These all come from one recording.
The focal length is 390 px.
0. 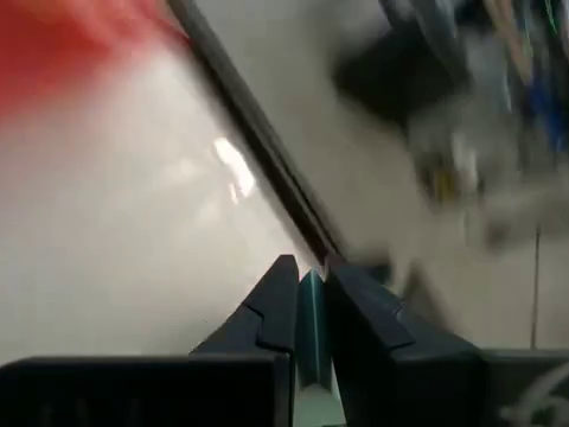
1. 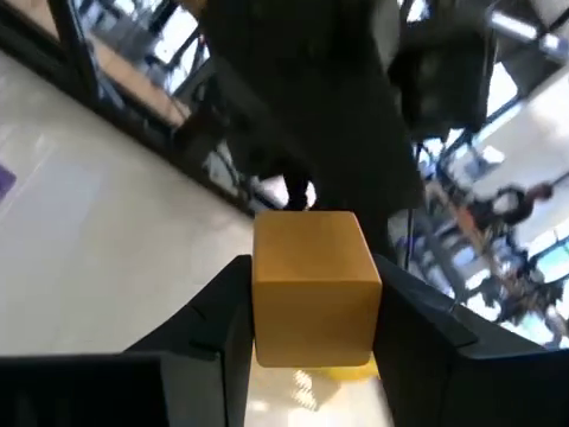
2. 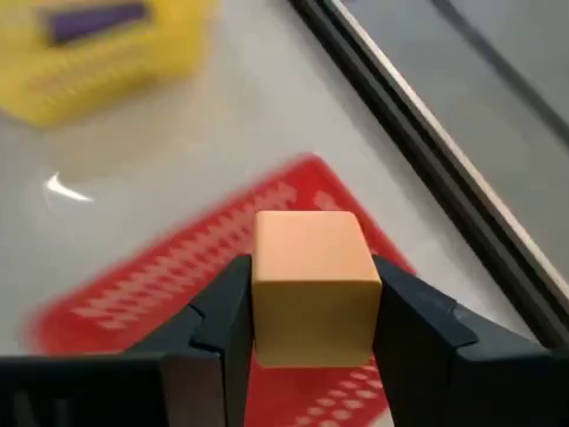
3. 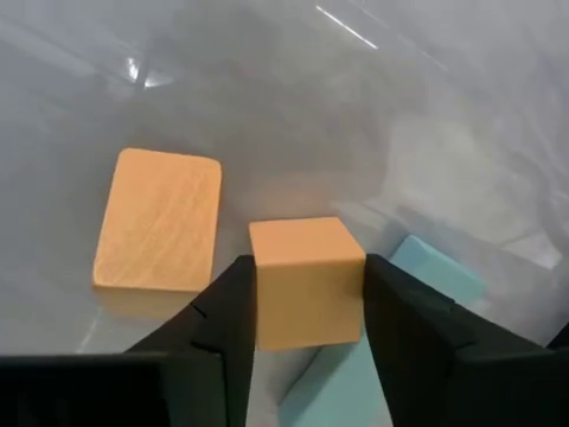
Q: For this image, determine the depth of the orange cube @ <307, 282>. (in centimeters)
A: Roughly 10 cm
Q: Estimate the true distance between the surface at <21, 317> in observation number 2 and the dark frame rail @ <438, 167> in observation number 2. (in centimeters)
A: Roughly 26 cm
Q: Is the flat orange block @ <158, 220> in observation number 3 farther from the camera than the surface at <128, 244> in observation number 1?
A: No
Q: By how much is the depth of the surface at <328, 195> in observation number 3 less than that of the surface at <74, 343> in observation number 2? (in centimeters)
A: 3 cm
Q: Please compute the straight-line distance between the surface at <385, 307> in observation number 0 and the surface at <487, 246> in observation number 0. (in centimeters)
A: Roughly 361 cm
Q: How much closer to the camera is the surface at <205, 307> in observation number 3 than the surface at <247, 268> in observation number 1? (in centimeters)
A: 2 cm
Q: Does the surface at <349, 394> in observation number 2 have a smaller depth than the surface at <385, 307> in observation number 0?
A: No
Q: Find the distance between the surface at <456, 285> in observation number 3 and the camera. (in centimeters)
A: Roughly 14 cm
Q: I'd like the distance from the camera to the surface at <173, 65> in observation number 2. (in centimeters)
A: Roughly 27 cm
